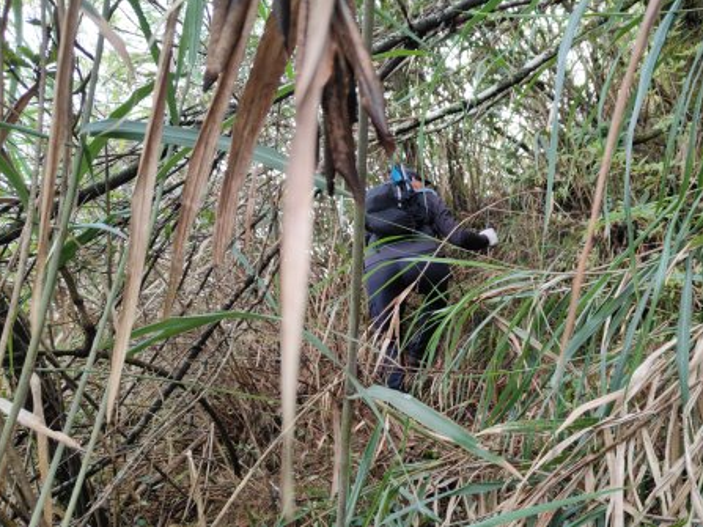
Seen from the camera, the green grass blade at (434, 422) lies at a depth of 3.63 m.
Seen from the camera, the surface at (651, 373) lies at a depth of 4.50 m.
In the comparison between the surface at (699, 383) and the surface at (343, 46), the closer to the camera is the surface at (343, 46).
